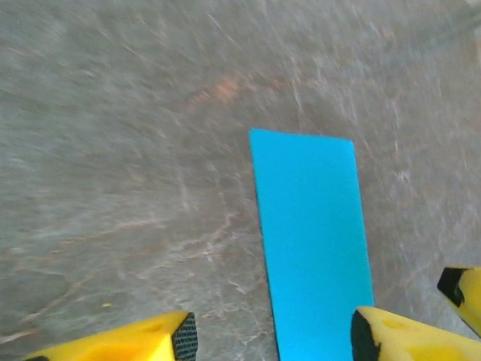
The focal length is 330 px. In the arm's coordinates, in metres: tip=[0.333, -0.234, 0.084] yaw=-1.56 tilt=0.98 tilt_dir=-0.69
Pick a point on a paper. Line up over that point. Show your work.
Paper: at (312, 253)
Spot straight below the gripper: (160, 312)
Gap right in the image ~ 0.100 m
Gap up in the image ~ 0.031 m
Image right, in the arm's axes = (cos(yaw), sin(yaw)) = (cos(-1.56), sin(-1.56)) = (0.011, -1.000)
Image up, in the arm's axes = (-sin(yaw), cos(yaw)) = (1.000, 0.011)
Move = gap right * image right + gap up * image up = 0.100 * (0.011, -1.000) + 0.031 * (1.000, 0.011) = (0.032, -0.100) m
Goal = tip + move = (0.333, -0.234) + (0.032, -0.100) = (0.365, -0.334) m
Length of the move = sqrt(0.032**2 + (-0.100)**2) = 0.105 m
Lined up before the move (within 0.02 m)? 0.105 >= 0.02, so no
